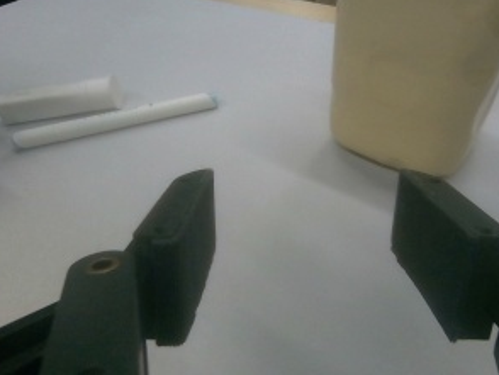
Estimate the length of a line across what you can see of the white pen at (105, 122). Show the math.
Real span ≈ 14.4 cm
Edges: (15, 141), (216, 100)
Span in pixels = √((216 - 15)² + (141 - 100)²) = 205 px
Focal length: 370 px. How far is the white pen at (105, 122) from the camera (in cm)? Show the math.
Distance from the camera = focal length · real span / span in pixels = 370 · 14.4 / 205 = 26.0 cm
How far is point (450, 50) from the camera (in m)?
0.160
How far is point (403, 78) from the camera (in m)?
0.182
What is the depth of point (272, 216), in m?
0.210
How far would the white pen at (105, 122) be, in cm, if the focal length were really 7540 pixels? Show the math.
Distance from the camera = focal length · real span / span in pixels = 7540 · 14.4 / 205 = 529.6 cm
